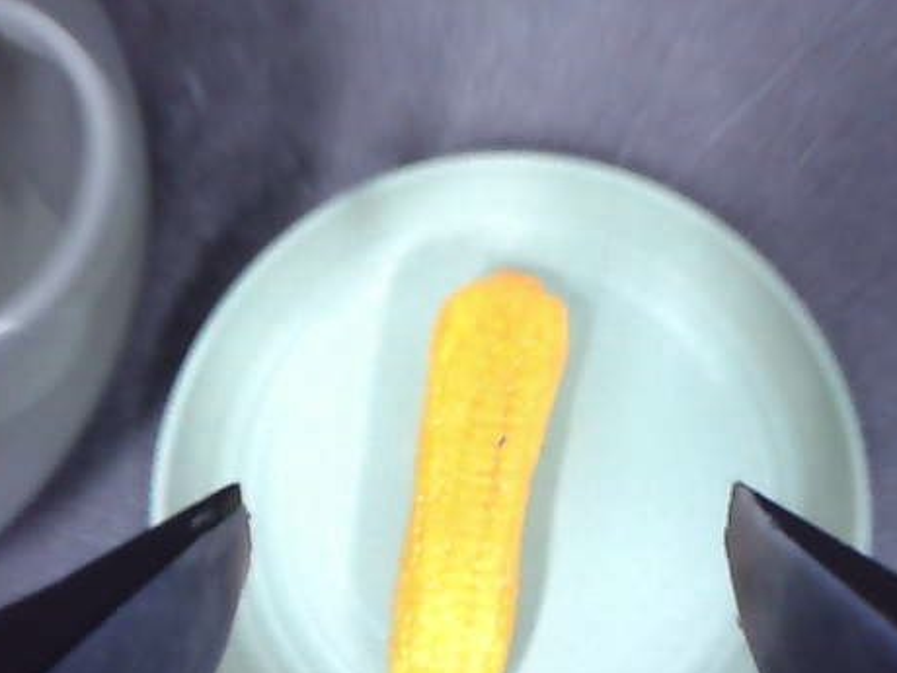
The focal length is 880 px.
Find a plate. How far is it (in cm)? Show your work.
Pixel: (712, 400)
Endpoints: (153, 479), (868, 479)
Span in pixels = 868 - 153 = 715 px
Actual span ≈ 20.5 cm
Depth = focal length * actual span / span in pixels = 880 * 20.5 / 715 = 25.2 cm
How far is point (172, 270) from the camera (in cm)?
28.9
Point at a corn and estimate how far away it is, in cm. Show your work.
Pixel: (480, 502)
Endpoints: (410, 507), (523, 530)
Span in pixels = sqrt((523 - 410)^2 + (530 - 507)^2) = 115 px
Actual span ≈ 3.2 cm
Depth = focal length * actual span / span in pixels = 880 * 3.2 / 115 = 24.5 cm
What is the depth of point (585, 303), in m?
0.282
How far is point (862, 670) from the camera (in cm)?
9.5
